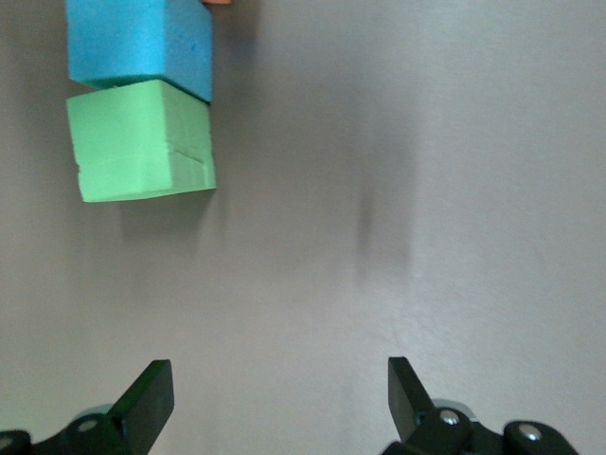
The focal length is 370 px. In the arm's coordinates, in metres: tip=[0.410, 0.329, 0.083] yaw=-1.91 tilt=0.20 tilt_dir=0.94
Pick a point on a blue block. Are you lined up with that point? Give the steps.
Blue block: at (139, 43)
Where the gripper would land: (312, 308)
Gap right in the picture: about -0.082 m
Gap up in the picture: about 0.159 m
Picture right, in the arm's axes = (cos(yaw), sin(yaw)) = (cos(-1.91), sin(-1.91)) = (-0.333, -0.943)
Picture up, in the arm's axes = (-sin(yaw), cos(yaw)) = (0.943, -0.333)
Move = gap right * picture right + gap up * picture up = -0.082 * (-0.333, -0.943) + 0.159 * (0.943, -0.333) = (0.177, 0.024) m
Target = tip + move = (0.410, 0.329) + (0.177, 0.024) = (0.587, 0.353) m
Distance to move = sqrt(0.177^2 + 0.024^2) = 0.179 m
Lined up (within 0.02 m)? 0.179 >= 0.02, so no
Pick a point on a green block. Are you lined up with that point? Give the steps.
Green block: at (141, 139)
Where the gripper would land: (312, 308)
Gap right in the picture: about -0.083 m
Gap up in the picture: about 0.108 m
Picture right, in the arm's axes = (cos(yaw), sin(yaw)) = (cos(-1.91), sin(-1.91)) = (-0.333, -0.943)
Picture up, in the arm's axes = (-sin(yaw), cos(yaw)) = (0.943, -0.333)
Move = gap right * picture right + gap up * picture up = -0.083 * (-0.333, -0.943) + 0.108 * (0.943, -0.333) = (0.129, 0.042) m
Target = tip + move = (0.410, 0.329) + (0.129, 0.042) = (0.539, 0.371) m
Distance to move = sqrt(0.129^2 + 0.042^2) = 0.136 m
Lined up (within 0.02 m)? 0.136 >= 0.02, so no
